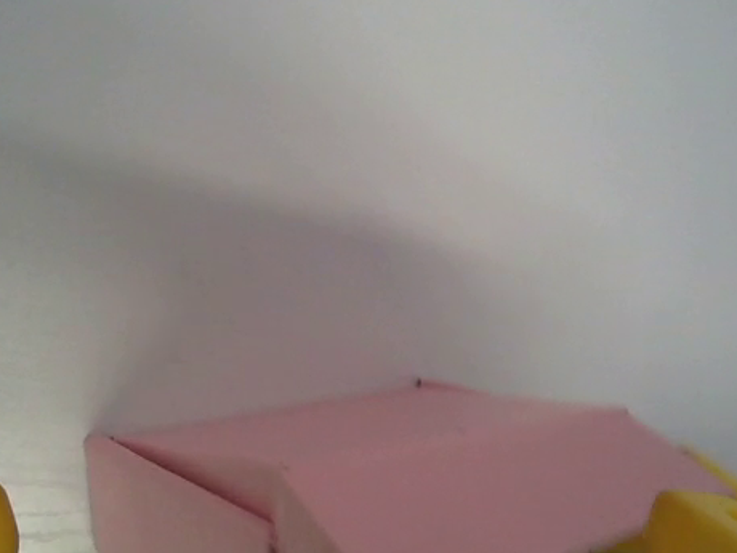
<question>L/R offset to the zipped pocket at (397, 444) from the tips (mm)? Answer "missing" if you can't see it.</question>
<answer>missing</answer>
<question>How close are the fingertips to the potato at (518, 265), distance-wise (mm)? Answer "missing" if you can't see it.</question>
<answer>missing</answer>
